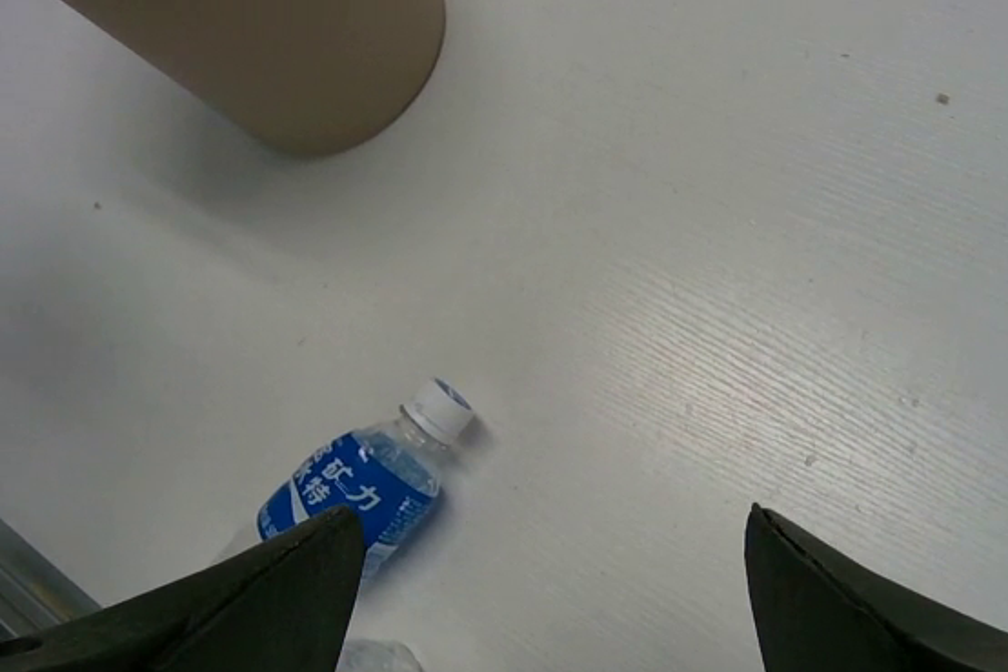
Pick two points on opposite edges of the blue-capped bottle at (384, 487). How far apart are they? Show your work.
Actual span ≈ 5.8 cm
Edges: (332, 441), (420, 519)
Span in pixels = sqrt((420 - 332)^2 + (519 - 441)^2) = 118 px
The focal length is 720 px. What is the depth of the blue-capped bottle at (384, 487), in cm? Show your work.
Distance = focal length * actual span / span in pixels = 720 * 5.8 / 118 = 35.4 cm
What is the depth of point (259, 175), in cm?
45.3
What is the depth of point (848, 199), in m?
0.362
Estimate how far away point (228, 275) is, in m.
0.447
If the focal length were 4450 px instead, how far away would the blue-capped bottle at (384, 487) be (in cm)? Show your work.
Distance = focal length * actual span / span in pixels = 4450 * 5.8 / 118 = 218.7 cm
